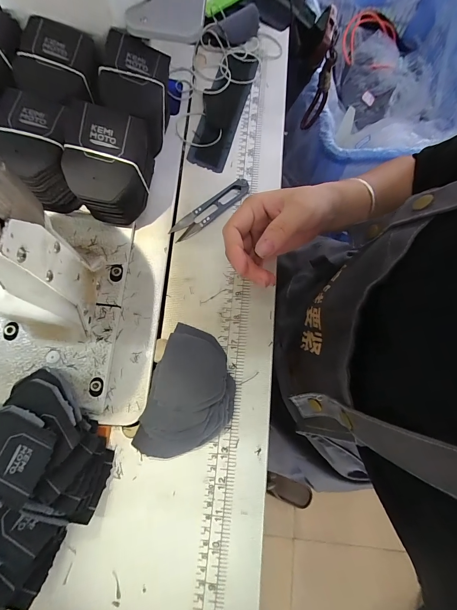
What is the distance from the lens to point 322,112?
21.17 inches

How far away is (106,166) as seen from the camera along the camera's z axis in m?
0.244

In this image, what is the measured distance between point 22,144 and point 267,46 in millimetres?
327

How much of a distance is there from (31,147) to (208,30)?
267mm

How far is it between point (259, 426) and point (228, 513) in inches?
3.09

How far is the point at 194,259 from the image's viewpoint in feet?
1.035

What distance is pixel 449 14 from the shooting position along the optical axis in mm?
657

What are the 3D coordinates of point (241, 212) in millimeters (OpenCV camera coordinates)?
(11, -80, 249)

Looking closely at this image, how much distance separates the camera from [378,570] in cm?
85.1

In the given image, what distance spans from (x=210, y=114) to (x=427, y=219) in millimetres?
275

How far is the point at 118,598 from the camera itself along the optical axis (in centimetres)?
24.5

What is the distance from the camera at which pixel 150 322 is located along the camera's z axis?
0.297 metres

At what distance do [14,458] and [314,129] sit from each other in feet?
2.168

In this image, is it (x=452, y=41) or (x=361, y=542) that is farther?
(x=361, y=542)

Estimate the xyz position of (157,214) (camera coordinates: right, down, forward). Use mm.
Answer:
(-81, -103, 327)

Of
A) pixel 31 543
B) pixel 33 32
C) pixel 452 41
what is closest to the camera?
pixel 31 543

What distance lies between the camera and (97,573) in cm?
25.0

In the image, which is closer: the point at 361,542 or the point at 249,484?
the point at 249,484

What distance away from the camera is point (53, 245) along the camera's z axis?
191 millimetres

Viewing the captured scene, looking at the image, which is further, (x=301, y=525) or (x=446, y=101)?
(x=301, y=525)

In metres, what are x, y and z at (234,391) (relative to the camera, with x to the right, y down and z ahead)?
(0.006, 0.084, 0.279)

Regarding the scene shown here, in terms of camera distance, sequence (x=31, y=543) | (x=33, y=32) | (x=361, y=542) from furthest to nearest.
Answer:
1. (x=361, y=542)
2. (x=33, y=32)
3. (x=31, y=543)

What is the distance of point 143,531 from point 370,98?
39.15 inches
